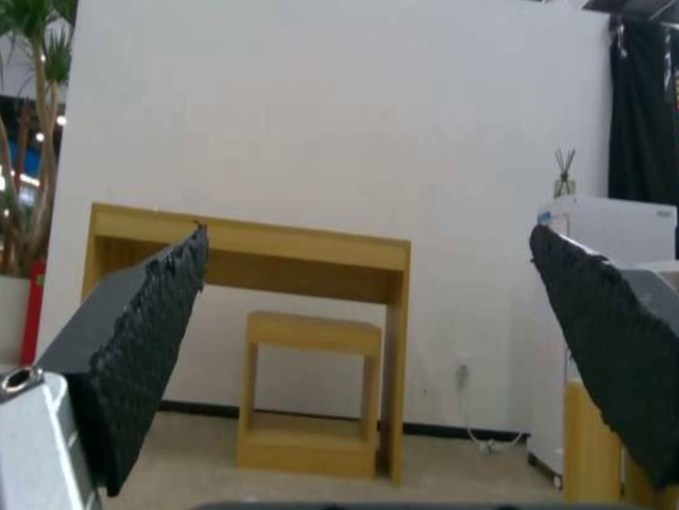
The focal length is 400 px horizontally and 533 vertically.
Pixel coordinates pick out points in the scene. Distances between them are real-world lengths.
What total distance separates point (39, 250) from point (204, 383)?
4.248ft

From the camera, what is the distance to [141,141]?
2184mm

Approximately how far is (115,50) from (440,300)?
2.112m

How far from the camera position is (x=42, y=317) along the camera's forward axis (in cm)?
210.7

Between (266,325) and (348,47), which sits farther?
(348,47)

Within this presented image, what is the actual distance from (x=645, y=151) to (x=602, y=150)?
0.883 ft

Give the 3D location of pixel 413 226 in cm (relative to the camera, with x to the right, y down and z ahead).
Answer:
(42.5, -12.5, 229.8)

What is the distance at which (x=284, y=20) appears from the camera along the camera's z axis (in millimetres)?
2270

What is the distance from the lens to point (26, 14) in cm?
212.9

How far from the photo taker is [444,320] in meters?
2.283

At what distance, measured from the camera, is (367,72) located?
7.564ft

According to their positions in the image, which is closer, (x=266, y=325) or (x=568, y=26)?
(x=266, y=325)

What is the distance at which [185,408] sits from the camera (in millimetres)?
2129

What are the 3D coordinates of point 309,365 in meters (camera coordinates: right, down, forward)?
(-0.165, 0.451, 2.183)

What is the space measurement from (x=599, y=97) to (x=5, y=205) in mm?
3674

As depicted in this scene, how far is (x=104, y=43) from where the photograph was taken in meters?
2.183

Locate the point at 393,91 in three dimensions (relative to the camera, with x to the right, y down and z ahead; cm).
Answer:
(31.2, -72.1, 231.7)

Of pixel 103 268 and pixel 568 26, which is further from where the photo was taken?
pixel 568 26

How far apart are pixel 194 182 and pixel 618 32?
2679mm

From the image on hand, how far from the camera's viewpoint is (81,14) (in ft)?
7.148

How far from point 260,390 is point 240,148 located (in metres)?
1.005
